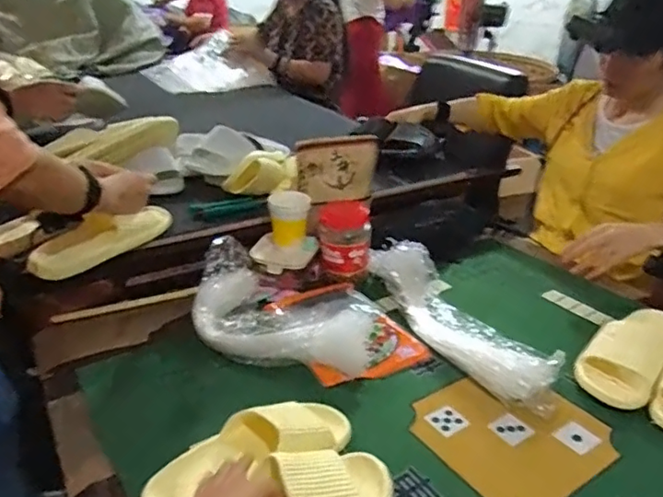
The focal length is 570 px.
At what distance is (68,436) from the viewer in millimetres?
687

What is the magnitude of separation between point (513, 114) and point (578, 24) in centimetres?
36.3

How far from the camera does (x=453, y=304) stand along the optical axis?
95.2 centimetres

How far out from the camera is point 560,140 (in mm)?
1255

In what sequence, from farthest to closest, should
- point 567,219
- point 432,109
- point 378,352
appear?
1. point 432,109
2. point 567,219
3. point 378,352

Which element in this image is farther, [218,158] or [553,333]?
[218,158]

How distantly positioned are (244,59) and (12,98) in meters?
1.07

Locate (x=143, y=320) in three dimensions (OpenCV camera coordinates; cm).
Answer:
(-30.4, 11.7, 93.5)

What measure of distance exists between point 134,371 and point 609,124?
39.45 inches

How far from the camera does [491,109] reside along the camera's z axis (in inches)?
54.63

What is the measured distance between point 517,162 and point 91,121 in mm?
1178

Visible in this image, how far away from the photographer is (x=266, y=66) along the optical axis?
2070 millimetres

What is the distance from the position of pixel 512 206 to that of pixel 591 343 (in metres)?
1.10

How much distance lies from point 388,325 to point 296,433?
0.29 m

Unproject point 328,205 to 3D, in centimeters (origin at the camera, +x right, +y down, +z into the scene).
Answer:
(-0.5, -7.8, 103.4)

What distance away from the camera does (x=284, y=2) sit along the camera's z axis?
2085 millimetres

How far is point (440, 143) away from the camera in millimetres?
1294

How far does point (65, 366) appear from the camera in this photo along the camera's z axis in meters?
0.83

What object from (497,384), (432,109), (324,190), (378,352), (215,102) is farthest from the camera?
(215,102)

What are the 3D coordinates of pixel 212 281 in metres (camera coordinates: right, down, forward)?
(-0.195, 0.054, 0.945)

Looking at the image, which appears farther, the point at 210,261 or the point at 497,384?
the point at 210,261

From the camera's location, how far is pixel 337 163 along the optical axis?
1.07m

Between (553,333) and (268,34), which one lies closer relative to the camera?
(553,333)
